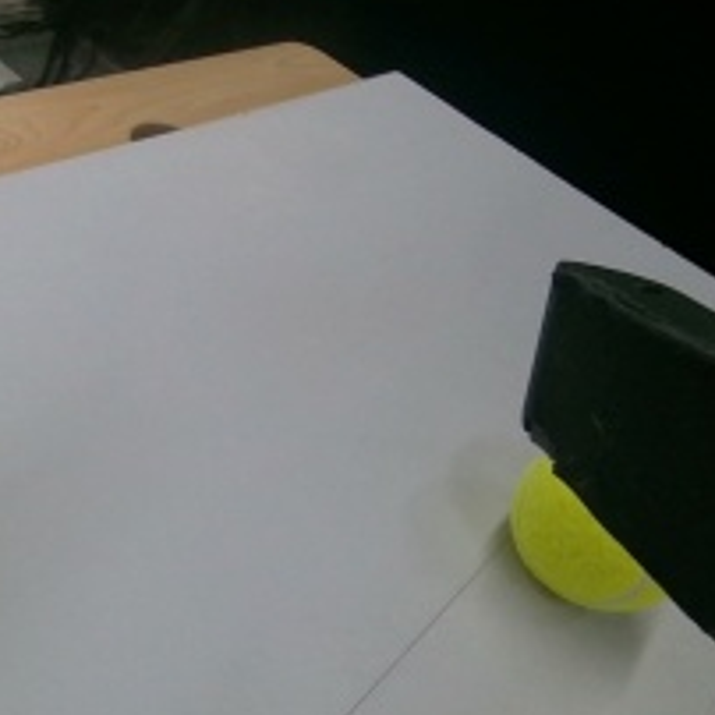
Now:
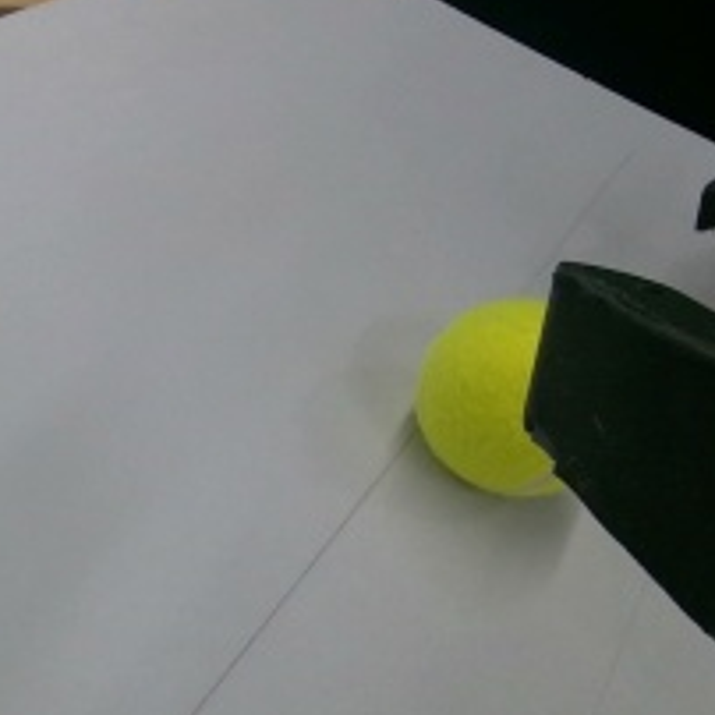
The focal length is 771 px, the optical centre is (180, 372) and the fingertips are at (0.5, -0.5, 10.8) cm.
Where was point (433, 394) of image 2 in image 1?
[529, 508]
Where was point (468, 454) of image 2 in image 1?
[559, 566]
